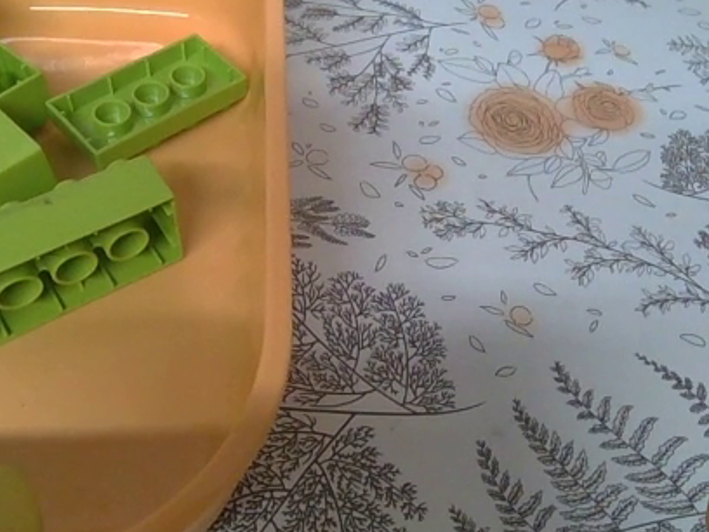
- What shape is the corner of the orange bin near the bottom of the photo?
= The corner is rounded.
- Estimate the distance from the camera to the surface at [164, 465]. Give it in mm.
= 183
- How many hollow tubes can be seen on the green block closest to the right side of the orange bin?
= Three tubes
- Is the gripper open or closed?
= The gripper looks open, with what appear to be its tips far apart at the two bottom corners.
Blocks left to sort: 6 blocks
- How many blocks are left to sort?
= 6 blocks
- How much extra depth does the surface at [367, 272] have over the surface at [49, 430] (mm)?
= 42
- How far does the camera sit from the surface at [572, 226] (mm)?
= 247
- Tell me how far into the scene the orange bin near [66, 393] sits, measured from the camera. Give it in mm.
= 192
